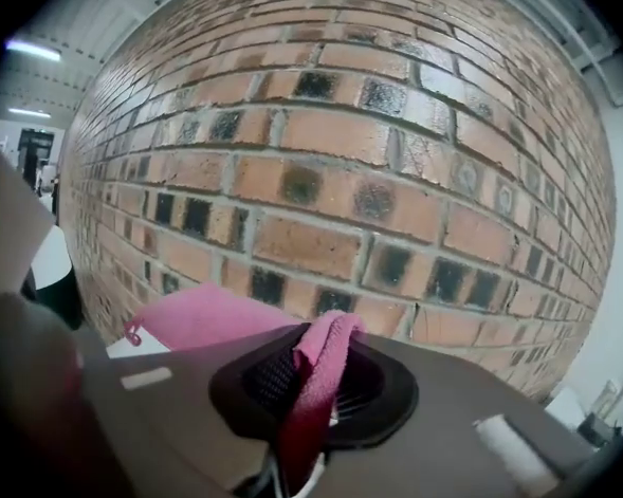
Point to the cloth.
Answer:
(322, 369)

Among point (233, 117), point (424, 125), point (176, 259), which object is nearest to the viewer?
point (424, 125)

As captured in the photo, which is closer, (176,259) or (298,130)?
(298,130)

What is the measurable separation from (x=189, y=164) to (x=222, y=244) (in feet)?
0.401

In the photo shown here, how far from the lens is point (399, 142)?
0.131m

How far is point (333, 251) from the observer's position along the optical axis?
0.158 metres

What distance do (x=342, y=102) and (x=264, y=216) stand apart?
14.9cm

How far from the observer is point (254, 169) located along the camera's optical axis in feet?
0.521

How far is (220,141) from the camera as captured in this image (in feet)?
0.526

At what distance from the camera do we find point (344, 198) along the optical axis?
0.488ft

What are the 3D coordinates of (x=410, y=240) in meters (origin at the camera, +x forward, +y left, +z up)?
(0.144, -0.100, 0.009)

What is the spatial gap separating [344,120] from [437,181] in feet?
0.376

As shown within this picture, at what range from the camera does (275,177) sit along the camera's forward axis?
15.6 centimetres

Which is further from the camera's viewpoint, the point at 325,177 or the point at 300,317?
the point at 300,317

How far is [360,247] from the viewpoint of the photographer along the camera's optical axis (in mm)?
153

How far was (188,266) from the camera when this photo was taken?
19.3 cm

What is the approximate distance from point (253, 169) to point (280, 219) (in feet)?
0.210

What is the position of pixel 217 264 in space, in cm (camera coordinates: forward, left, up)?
(18.3, 11.7, -1.9)
